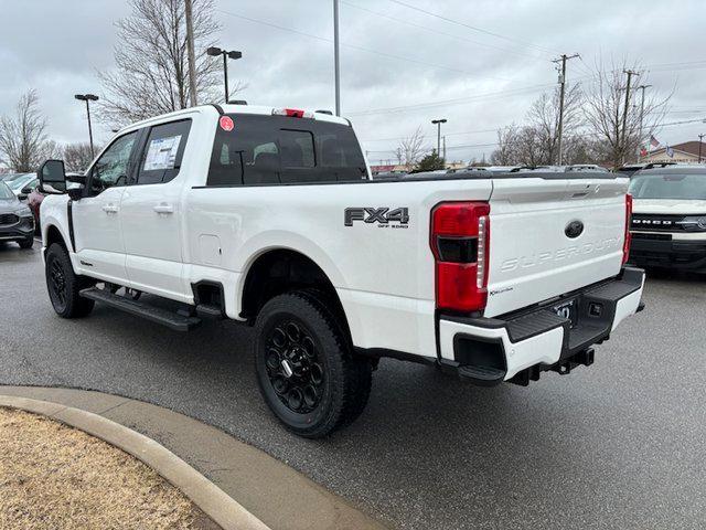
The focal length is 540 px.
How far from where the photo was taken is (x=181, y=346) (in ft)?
16.9

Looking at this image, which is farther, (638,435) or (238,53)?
(238,53)

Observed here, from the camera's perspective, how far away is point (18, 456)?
9.64ft

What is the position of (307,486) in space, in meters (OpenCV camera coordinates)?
(-0.24, 1.17, 2.85)

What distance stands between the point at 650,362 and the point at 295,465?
129 inches

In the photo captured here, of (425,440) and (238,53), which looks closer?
(425,440)

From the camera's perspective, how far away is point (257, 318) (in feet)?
11.5

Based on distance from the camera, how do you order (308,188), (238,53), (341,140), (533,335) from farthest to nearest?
1. (238,53)
2. (341,140)
3. (308,188)
4. (533,335)

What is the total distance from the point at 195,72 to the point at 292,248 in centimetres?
1727

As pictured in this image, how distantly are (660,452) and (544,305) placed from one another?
1.21 m

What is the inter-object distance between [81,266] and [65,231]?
48 centimetres

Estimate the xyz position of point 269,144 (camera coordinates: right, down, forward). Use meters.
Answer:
(-0.68, -0.98, 4.40)

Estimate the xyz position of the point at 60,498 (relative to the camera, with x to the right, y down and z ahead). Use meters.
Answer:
(-1.40, 1.11, 2.58)

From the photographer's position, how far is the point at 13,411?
3.52m

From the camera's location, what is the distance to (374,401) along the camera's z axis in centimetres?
390

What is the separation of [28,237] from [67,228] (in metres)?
7.98

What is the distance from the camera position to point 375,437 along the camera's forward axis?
11.1ft

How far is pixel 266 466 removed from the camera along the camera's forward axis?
3.03m

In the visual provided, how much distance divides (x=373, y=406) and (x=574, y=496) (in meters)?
1.45

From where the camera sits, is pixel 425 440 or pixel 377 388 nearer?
pixel 425 440

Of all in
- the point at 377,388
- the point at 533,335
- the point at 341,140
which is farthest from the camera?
the point at 341,140

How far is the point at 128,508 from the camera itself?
2512mm

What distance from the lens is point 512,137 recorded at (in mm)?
50406
